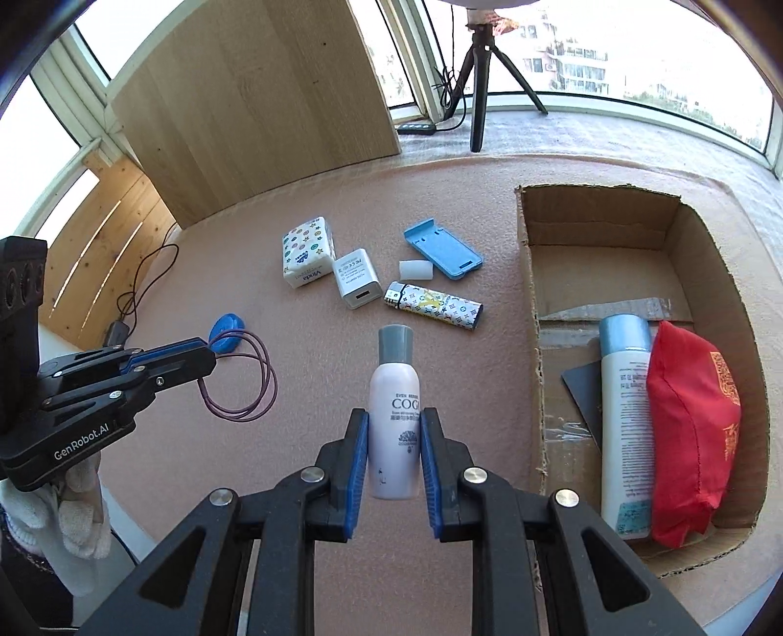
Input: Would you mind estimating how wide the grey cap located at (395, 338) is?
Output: 0.5 inches
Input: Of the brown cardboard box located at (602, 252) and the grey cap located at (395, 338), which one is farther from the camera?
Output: The brown cardboard box
